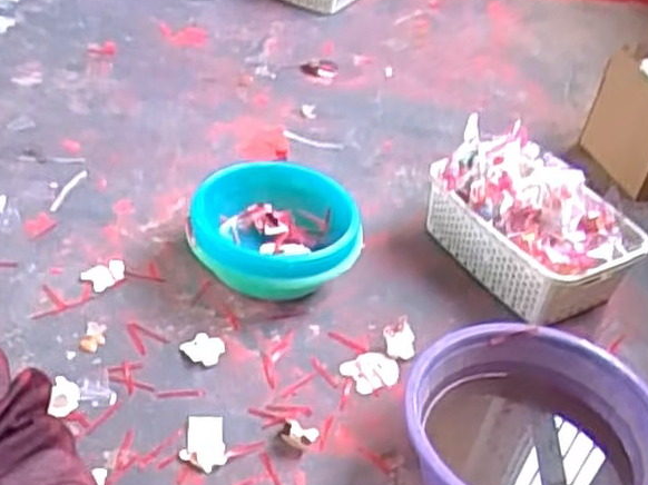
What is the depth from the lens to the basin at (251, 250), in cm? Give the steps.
Edges: (186, 231), (363, 231)
True size across the view ≈ 24.9 cm
Apparent size = 363 - 186 = 177 px
Focal length ≈ 830 px
Distance = focal length · true size / apparent size = 830 · 24.9 / 177 = 116.8 cm
